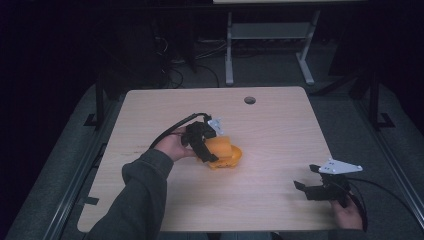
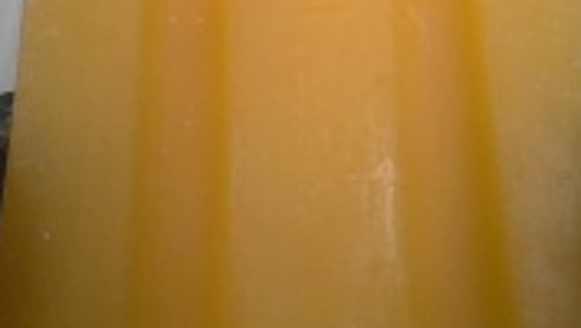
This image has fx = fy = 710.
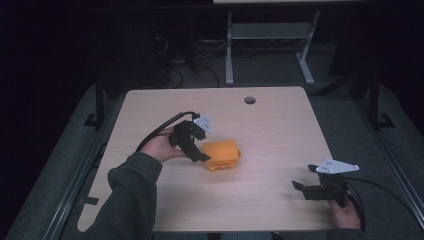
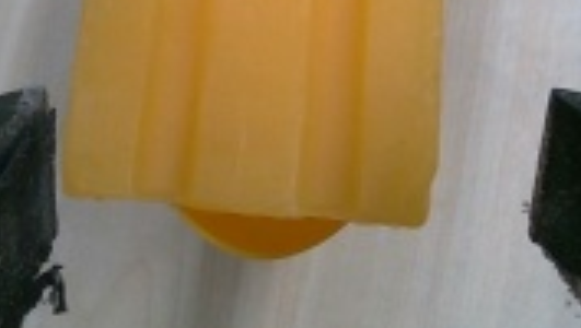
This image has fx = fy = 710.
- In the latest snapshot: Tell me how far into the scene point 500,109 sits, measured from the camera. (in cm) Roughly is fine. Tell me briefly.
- The camera is 22 cm from point 500,109.
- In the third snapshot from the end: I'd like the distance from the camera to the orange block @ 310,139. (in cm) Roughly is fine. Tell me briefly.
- Maybe 8 cm.
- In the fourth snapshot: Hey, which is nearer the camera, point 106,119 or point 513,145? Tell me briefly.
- The nearer one is point 106,119.
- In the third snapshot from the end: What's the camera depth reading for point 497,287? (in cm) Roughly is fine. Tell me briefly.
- The depth is 8 cm.
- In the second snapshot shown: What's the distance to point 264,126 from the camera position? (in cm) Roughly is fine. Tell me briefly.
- It's roughly 8 cm from the lens.
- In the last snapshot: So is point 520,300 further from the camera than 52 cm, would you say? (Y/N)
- N
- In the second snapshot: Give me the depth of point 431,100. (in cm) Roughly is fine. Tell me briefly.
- Somewhere near 8 cm.
